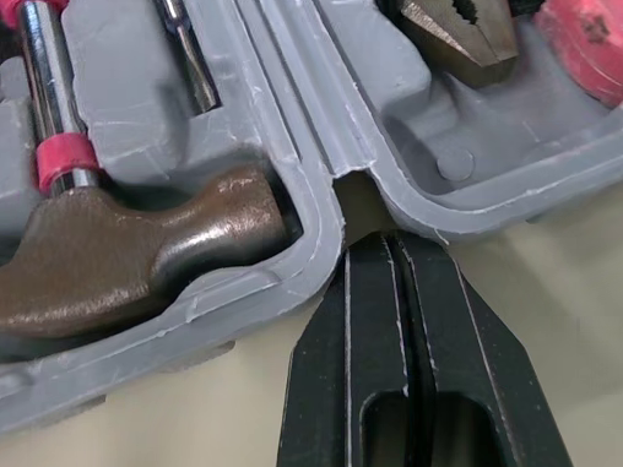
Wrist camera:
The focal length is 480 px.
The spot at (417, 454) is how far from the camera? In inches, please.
Its depth is about 2.5 in.

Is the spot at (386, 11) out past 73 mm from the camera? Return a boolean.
True

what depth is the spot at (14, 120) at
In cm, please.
It's roughly 10.1 cm from the lens.

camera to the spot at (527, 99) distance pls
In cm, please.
Roughly 10.1 cm.

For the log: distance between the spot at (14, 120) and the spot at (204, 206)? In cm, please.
The distance is about 4.8 cm.

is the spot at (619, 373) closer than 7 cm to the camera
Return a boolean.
False

